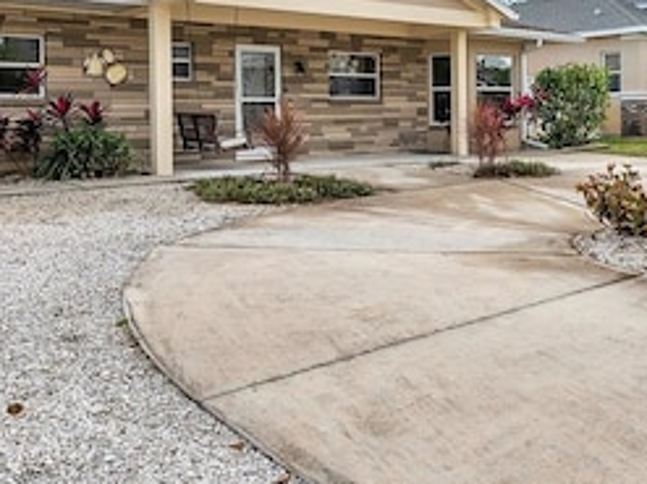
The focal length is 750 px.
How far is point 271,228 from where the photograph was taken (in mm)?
7702

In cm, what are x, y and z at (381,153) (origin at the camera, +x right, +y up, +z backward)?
(127, 193, -1580)

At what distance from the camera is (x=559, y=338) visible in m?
4.31

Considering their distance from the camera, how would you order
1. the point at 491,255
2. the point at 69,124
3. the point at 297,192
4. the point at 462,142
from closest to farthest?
the point at 491,255
the point at 297,192
the point at 69,124
the point at 462,142

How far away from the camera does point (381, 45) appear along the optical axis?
1551 cm

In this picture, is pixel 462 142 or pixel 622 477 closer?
pixel 622 477

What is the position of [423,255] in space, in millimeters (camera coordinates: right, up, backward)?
(867, -85, -6399)

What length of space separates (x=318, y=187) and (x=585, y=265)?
4.79 m

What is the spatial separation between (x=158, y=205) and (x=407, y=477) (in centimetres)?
687

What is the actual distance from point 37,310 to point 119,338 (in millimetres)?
887

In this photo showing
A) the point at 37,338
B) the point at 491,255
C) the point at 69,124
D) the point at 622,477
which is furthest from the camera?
the point at 69,124

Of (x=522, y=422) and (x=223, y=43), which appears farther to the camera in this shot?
(x=223, y=43)

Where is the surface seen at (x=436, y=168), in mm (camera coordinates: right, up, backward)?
(1991, 1303, -12883)

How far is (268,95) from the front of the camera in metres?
14.5

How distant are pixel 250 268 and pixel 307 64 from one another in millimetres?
9394

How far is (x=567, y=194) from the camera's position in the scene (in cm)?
965

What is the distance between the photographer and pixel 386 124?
15909mm

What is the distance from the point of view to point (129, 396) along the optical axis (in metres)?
3.92

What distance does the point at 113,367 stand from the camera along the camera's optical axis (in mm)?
4305

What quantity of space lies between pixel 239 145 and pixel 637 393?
1095cm

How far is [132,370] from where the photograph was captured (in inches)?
167

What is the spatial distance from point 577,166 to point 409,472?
11216 millimetres

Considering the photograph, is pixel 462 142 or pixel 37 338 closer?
pixel 37 338
